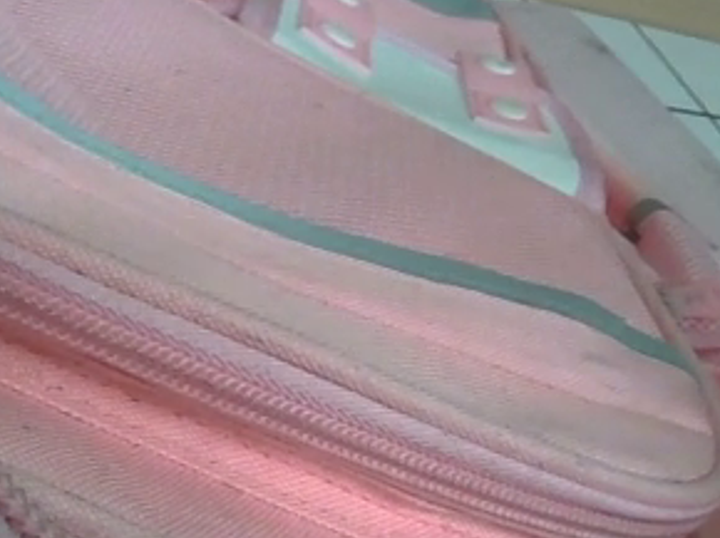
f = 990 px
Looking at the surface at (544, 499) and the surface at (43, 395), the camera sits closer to the surface at (43, 395).
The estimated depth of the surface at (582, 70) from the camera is 539 mm.
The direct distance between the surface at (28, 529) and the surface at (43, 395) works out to 59 mm.
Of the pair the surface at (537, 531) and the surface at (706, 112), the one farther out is the surface at (706, 112).
